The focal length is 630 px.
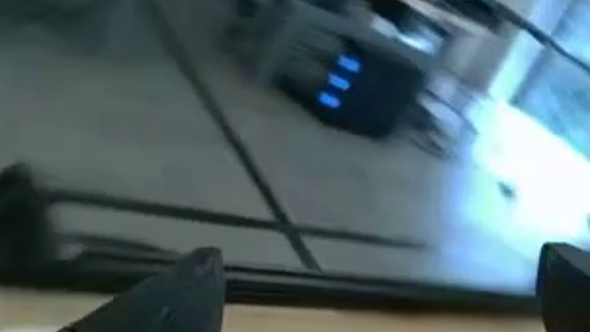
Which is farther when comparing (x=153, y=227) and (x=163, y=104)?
(x=163, y=104)

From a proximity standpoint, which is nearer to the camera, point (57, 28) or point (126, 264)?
point (126, 264)

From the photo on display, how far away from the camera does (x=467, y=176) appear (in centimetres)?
366.0

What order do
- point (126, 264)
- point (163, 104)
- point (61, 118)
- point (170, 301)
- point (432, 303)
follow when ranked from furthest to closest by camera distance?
point (163, 104) > point (61, 118) > point (432, 303) > point (126, 264) > point (170, 301)

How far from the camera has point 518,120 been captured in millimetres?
4222

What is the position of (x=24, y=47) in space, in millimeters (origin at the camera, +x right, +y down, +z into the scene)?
(-1077, -472, 2561)

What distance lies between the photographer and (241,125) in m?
2.819

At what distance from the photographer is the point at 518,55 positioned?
4.308 metres

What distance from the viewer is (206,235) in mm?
1949

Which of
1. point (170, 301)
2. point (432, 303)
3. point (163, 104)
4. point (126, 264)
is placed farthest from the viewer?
point (163, 104)

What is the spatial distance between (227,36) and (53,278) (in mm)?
3570

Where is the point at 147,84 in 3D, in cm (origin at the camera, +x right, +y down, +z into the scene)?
(-63.3, -35.0, 275.8)

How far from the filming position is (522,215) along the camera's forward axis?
346.3cm

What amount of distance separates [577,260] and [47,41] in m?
2.899

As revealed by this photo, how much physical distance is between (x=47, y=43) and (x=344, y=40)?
1456 mm

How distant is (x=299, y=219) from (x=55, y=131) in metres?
0.881

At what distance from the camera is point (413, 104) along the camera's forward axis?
3446 millimetres

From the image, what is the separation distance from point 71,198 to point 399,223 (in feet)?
4.486

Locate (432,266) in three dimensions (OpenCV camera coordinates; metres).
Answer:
(0.534, 0.389, 2.429)

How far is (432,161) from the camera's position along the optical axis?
3647mm

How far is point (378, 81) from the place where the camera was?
3.320 metres

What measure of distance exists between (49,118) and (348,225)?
1140mm

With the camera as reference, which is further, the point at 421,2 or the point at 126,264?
the point at 421,2
